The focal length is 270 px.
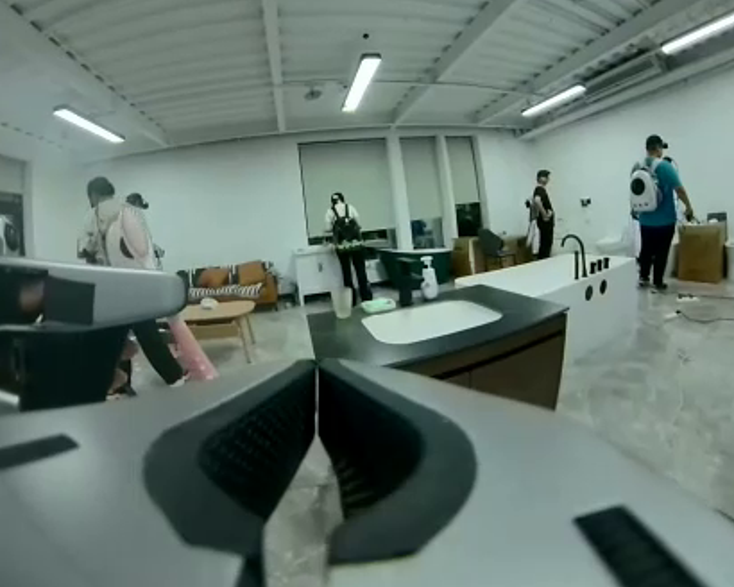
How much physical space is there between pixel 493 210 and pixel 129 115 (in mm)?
5953

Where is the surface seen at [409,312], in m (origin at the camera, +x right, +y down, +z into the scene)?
(0.150, 0.068, 0.995)

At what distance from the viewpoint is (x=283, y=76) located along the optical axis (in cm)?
222.8

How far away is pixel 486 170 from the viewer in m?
4.622

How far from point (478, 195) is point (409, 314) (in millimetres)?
4753

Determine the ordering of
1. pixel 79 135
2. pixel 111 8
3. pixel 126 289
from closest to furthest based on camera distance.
1. pixel 126 289
2. pixel 111 8
3. pixel 79 135

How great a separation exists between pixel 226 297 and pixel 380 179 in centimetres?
312.4

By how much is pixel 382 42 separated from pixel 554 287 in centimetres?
259.8

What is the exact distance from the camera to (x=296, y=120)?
3.460 metres

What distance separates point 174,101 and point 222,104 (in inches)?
24.93

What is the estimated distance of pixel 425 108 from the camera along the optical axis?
146.88 inches

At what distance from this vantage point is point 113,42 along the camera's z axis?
93.7cm

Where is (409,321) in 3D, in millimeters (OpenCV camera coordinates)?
(136, 91, 904)

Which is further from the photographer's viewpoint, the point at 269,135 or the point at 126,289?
the point at 269,135

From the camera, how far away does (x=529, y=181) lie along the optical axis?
4923 mm

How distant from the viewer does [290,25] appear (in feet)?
4.829

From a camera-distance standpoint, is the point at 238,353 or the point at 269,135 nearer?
the point at 238,353

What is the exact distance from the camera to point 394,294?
404.4 centimetres

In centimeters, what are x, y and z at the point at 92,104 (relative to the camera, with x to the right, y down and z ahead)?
(-309.1, -198.1, 156.4)

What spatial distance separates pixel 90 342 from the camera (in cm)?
9.8

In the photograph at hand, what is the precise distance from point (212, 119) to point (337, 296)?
3689 mm

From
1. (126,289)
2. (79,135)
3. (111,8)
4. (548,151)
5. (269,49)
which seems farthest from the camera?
(548,151)

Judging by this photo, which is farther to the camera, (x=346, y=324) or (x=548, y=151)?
(x=548, y=151)
